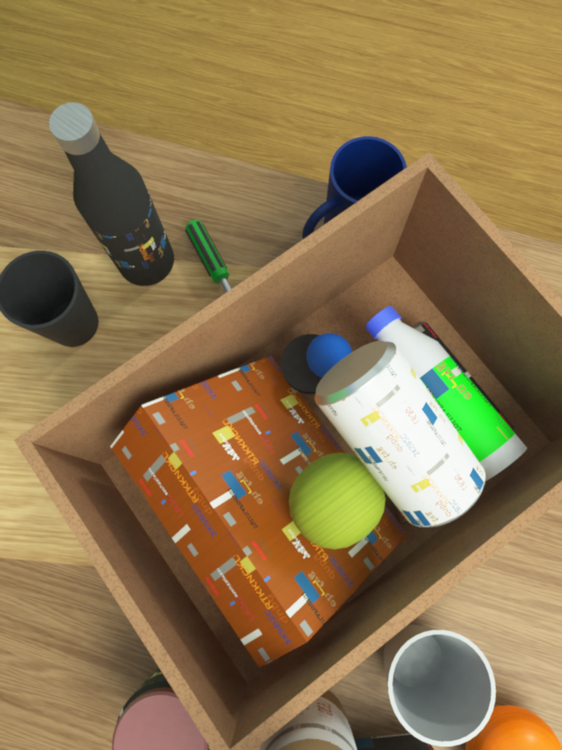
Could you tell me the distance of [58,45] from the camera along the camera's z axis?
72.13 inches

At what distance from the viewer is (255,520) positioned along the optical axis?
1.492 feet

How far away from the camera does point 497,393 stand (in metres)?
0.614

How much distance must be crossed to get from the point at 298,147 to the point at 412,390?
1489mm

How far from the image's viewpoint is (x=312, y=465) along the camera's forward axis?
1.489ft

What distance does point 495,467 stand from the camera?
49.9cm

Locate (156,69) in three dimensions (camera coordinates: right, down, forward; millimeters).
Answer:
(-362, -887, 1809)

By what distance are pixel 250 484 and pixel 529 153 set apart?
1605 millimetres

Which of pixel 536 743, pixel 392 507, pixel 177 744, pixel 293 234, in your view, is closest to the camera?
pixel 177 744

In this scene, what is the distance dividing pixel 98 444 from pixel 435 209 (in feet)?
1.145

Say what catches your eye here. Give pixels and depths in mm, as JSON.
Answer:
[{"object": "bottle", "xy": [452, 393], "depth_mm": 512}]

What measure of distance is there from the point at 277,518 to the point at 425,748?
0.770 ft

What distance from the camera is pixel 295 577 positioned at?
44.5cm

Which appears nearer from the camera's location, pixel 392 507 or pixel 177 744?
pixel 177 744

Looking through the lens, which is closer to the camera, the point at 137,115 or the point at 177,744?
the point at 177,744

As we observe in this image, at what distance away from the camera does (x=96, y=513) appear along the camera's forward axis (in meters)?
0.471

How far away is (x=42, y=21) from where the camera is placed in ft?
6.076

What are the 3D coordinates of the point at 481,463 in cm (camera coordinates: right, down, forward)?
(16.3, 7.1, 50.4)
